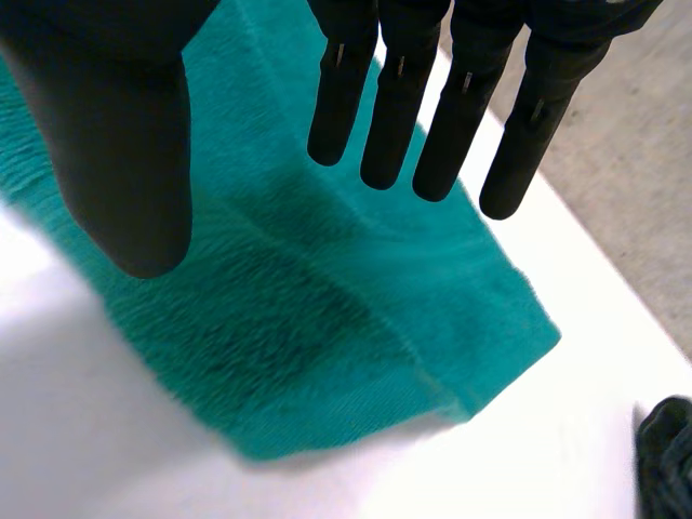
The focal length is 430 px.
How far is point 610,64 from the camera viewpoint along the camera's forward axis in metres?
0.432
